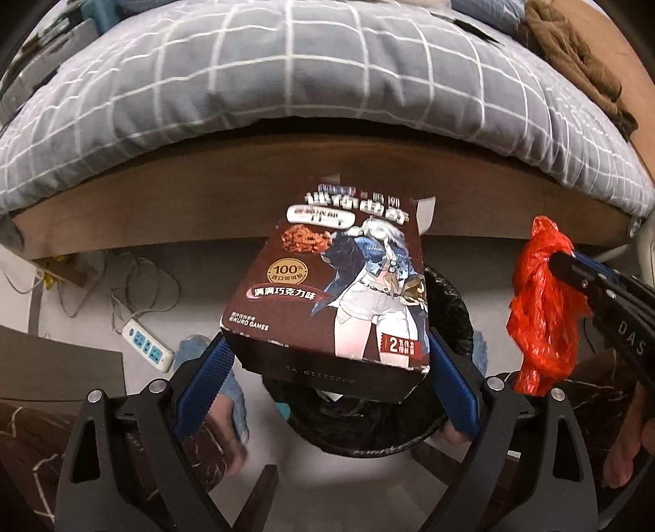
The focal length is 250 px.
Give the depth of the point at (x=362, y=440) relative to the camera. Answer: 276 mm
Give the depth of the point at (x=492, y=253) relative to the camera. Answer: 643 mm
Give the depth of the point at (x=328, y=343) relative to the camera. Answer: 94 mm
